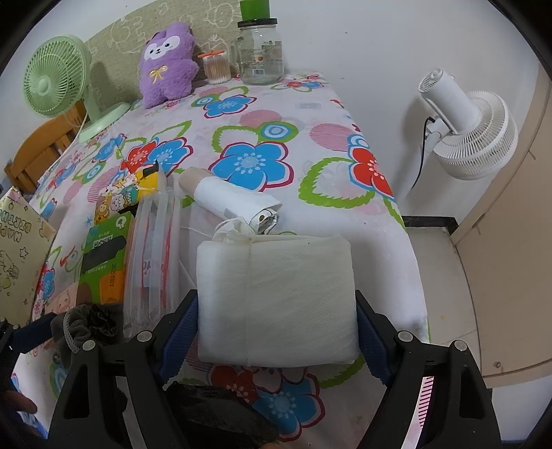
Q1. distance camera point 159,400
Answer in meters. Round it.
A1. Roughly 0.04 m

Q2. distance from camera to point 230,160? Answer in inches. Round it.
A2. Roughly 8 in

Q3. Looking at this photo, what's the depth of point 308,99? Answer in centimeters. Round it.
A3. Roughly 27 cm

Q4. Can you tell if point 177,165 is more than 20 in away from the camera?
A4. No

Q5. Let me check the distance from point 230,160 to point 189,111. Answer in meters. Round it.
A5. Roughly 0.19 m

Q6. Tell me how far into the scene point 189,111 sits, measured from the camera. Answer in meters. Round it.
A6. Roughly 0.28 m

